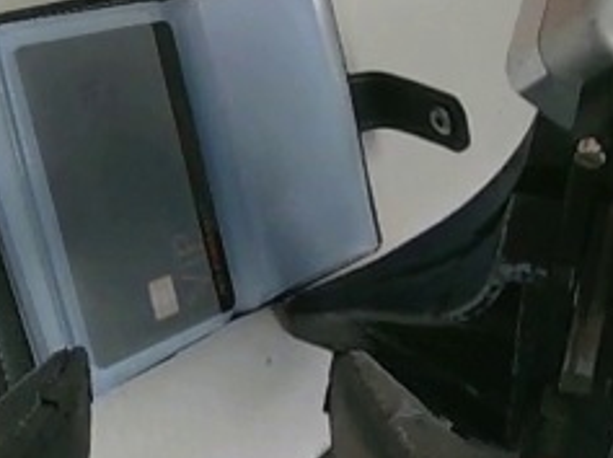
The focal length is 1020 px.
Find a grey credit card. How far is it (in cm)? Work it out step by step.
Pixel: (104, 94)
Edge pixels: (90, 35), (166, 339)
Size in pixels = sqrt((166 - 90)^2 + (339 - 35)^2) = 313 px
Actual size ≈ 8.4 cm
Distance = focal length * actual size / size in pixels = 1020 * 8.4 / 313 = 27.4 cm
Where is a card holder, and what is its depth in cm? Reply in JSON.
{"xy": [146, 166], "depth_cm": 27.8}
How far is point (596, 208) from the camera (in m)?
0.220
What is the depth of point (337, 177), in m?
0.331
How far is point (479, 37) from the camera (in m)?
0.421
